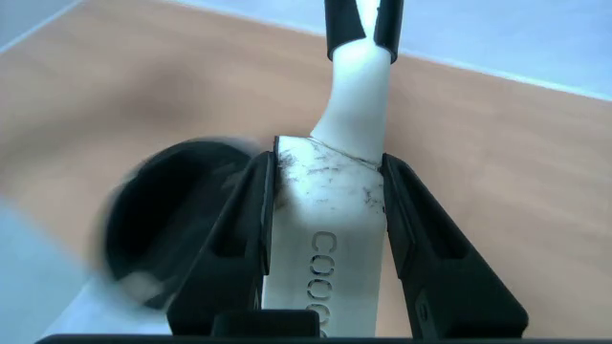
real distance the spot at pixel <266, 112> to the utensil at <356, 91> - 42.5 cm
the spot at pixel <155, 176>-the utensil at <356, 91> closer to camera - the utensil at <356, 91>
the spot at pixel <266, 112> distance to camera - 52.8 cm
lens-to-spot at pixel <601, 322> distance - 31.0 cm
